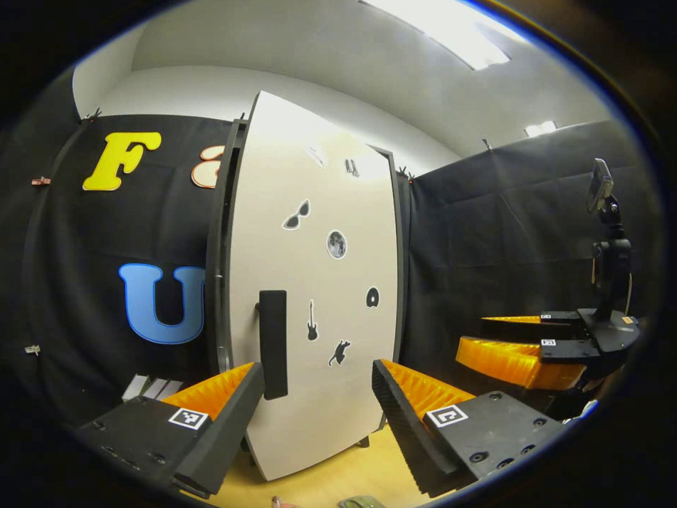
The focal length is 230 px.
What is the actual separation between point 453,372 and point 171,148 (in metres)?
1.877

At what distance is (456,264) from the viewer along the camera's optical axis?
1153 mm

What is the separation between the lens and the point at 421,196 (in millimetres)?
1399

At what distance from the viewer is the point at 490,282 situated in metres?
1.001

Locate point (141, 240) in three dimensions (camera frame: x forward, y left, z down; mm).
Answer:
(578, 689, -58)

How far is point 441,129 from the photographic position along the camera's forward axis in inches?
76.77

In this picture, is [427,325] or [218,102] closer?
[218,102]

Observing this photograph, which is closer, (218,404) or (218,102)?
(218,404)

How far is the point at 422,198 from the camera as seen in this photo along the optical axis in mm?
1391

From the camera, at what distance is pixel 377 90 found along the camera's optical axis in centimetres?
150.9

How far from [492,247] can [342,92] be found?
5.693ft

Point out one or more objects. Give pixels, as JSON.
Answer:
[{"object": "cabinet", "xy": [221, 239]}]

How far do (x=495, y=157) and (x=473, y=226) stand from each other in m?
0.534

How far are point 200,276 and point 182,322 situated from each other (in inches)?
8.16

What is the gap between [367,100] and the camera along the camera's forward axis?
166.5 cm

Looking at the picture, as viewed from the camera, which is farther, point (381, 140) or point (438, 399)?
point (381, 140)

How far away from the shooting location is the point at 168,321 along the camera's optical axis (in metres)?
0.604

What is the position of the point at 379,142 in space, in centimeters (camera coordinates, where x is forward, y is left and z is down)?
(154.0, -33.2, -96.2)
